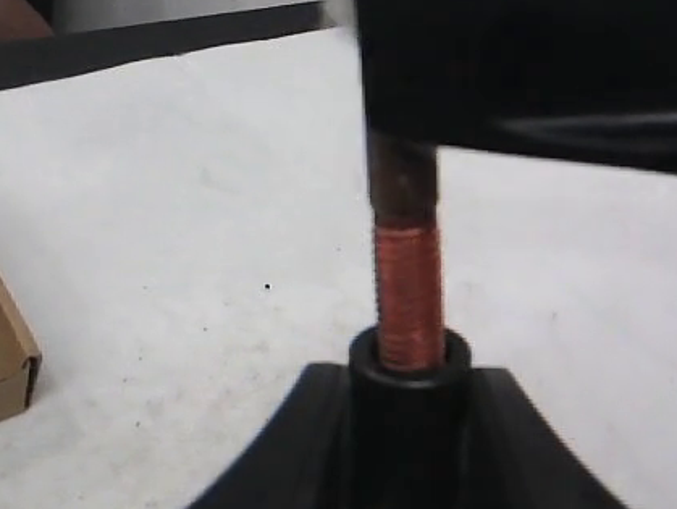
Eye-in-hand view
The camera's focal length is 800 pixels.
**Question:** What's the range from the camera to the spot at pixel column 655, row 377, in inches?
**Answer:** Depth: 21.0 in.

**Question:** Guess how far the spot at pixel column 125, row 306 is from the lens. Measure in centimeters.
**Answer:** 45.2 cm.

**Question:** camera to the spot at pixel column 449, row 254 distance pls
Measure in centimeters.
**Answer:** Its depth is about 55.9 cm.

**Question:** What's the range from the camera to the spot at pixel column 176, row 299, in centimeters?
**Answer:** 46.5 cm.

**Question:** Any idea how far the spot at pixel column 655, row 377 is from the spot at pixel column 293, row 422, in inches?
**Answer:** Roughly 19.4 in.

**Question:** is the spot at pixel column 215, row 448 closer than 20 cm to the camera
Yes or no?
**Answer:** no

